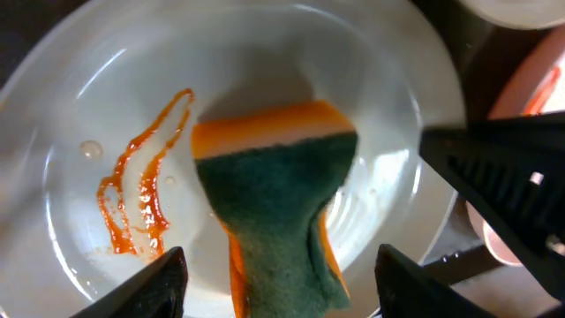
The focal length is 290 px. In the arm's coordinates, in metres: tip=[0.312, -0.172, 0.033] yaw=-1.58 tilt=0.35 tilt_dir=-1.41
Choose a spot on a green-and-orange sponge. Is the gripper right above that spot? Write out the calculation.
Green-and-orange sponge: pixel (278, 199)
Going straight down, the gripper lands at: (273, 247)
Gap right in the image: about 0.002 m
Gap up in the image: about 0.019 m
Image right, in the arm's axes = (cos(yaw), sin(yaw)) = (cos(-1.58), sin(-1.58)) = (-0.009, -1.000)
Image up, in the arm's axes = (-sin(yaw), cos(yaw)) = (1.000, -0.009)
Move = gap right * image right + gap up * image up = 0.002 * (-0.009, -1.000) + 0.019 * (1.000, -0.009) = (0.019, -0.002) m
Target = tip + move = (0.312, -0.172) + (0.019, -0.002) = (0.331, -0.174) m
Distance to move = sqrt(0.019^2 + (-0.002)^2) = 0.019 m
Lined up (within 0.02 m)? 0.019 < 0.02, so yes
